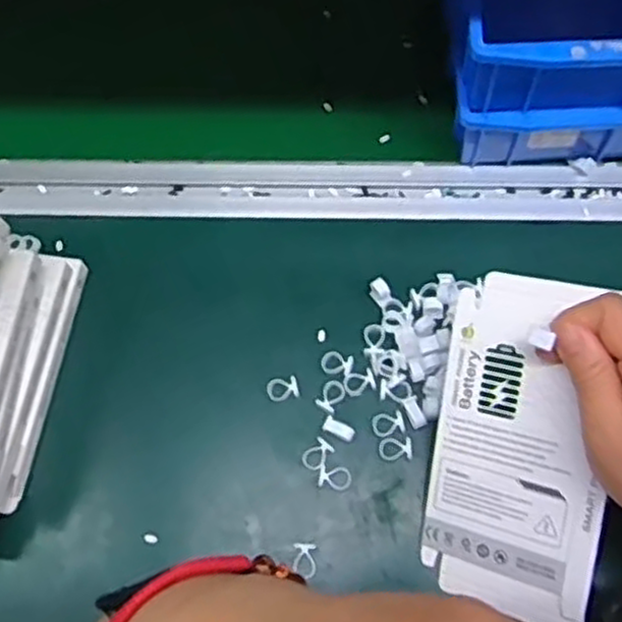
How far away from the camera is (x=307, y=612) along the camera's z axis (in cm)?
17.6

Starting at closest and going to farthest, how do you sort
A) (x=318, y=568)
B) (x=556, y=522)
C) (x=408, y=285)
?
(x=556, y=522)
(x=318, y=568)
(x=408, y=285)

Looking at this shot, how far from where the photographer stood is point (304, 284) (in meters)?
0.482

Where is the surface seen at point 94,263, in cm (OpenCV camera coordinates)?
(-13.8, -3.1, 49.4)

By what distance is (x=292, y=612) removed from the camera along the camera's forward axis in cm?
17.8

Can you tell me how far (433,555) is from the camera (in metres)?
0.422

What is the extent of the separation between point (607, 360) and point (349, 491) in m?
0.164

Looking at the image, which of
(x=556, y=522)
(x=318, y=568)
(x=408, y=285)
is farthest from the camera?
(x=408, y=285)

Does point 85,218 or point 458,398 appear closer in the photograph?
point 458,398

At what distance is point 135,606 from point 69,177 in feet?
1.209

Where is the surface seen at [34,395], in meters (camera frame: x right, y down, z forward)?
(-0.161, 0.049, 0.451)

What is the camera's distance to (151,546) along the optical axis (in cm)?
43.6

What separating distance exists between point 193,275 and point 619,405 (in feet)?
0.863

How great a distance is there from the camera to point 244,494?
17.51 inches

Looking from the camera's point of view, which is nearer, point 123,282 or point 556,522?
point 556,522

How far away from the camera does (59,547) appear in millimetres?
439

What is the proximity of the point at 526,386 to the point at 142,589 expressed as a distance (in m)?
0.228

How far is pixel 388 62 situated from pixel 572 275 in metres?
0.207

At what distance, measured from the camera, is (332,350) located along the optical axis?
0.461 metres

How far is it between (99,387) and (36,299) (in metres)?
0.065

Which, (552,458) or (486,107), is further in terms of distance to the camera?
(486,107)

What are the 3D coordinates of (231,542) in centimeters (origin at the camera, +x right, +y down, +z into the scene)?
(-4.4, 12.9, 43.4)

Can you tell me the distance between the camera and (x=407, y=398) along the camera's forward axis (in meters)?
0.447
